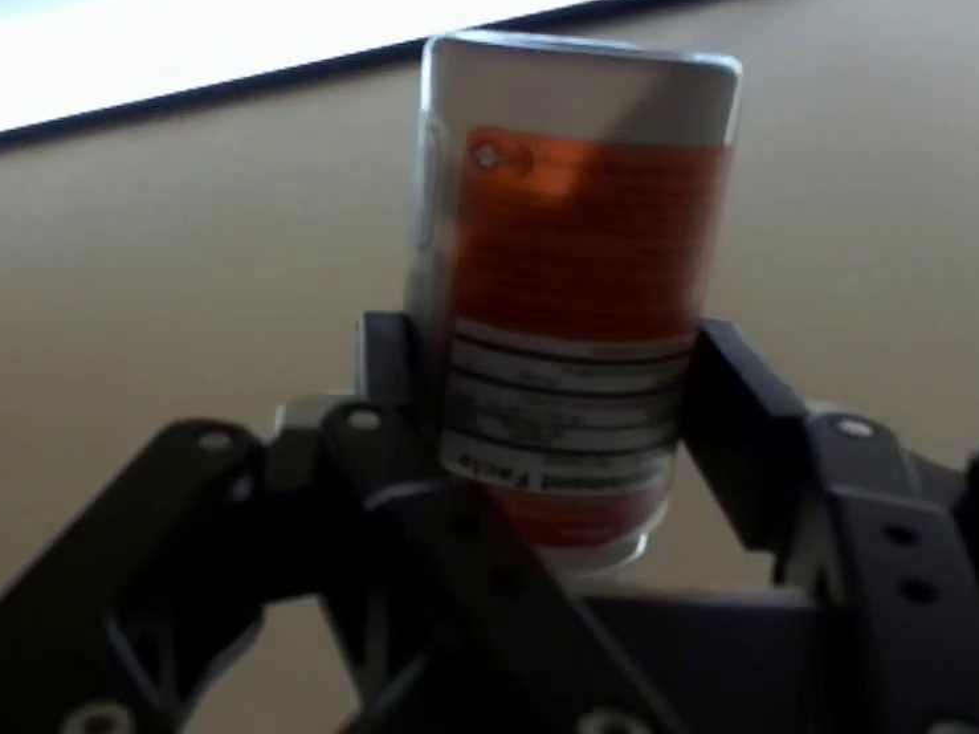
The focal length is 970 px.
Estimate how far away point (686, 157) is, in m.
0.13
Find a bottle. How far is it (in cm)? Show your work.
Pixel: (582, 243)
Edges: (410, 286), (699, 320)
Apparent size = sqrt((699 - 410)^2 + (320 - 286)^2) = 291 px
Physical size: about 4.3 cm
Depth = focal length * physical size / apparent size = 970 * 4.3 / 291 = 14.3 cm
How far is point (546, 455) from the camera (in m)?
0.14
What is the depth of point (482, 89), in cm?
13.4
